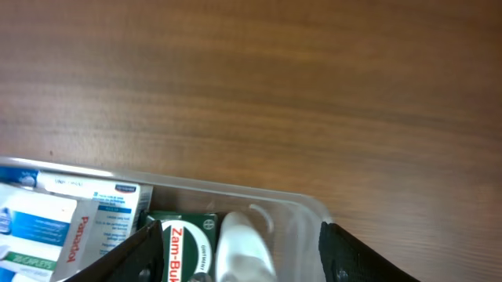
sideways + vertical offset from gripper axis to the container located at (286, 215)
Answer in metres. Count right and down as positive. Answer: (0.035, 0.093)
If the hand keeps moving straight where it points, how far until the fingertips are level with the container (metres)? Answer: 0.118
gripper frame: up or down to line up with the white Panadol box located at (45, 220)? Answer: down
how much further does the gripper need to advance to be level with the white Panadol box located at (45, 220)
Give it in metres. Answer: 0.051
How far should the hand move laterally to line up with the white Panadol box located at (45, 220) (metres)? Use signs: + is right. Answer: -0.128
